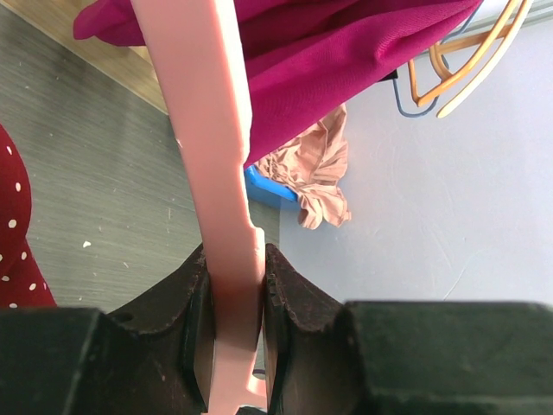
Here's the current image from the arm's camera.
[request] Could you work out the distance between the surface at (455,181) and the surface at (434,111)?
[reply] 6.6 inches.
[request] Please identify which of the surface at (347,397) and the surface at (9,93) is nearest the camera.
[reply] The surface at (347,397).
[request] How far is the surface at (445,193) from me, looking through this camera?
[reply] 31.2 inches.
